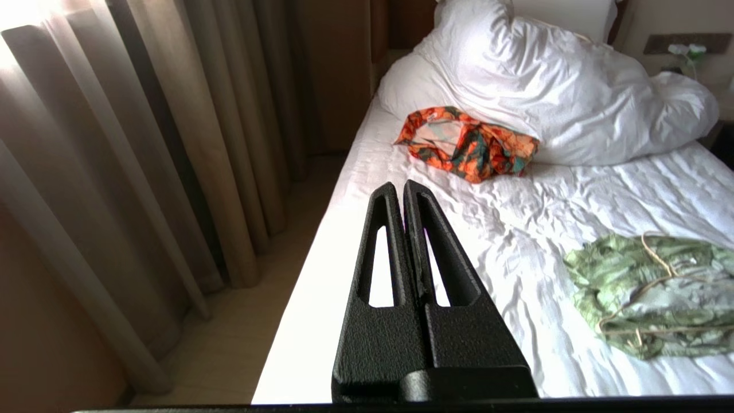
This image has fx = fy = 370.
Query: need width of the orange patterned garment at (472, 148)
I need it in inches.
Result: That'd be about 7.3 inches.
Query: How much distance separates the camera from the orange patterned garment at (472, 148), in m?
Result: It's roughly 1.099 meters from the lens.
